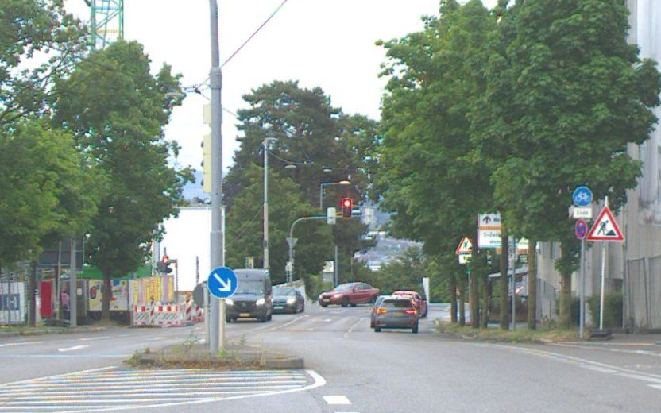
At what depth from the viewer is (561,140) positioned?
61505mm

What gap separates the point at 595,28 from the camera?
59.5 metres

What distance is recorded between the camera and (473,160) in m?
77.6

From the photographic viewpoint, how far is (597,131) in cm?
5936

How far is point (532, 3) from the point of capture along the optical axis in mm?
68994

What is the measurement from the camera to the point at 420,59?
78529 mm

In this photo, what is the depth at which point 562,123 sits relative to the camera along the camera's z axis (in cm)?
5954
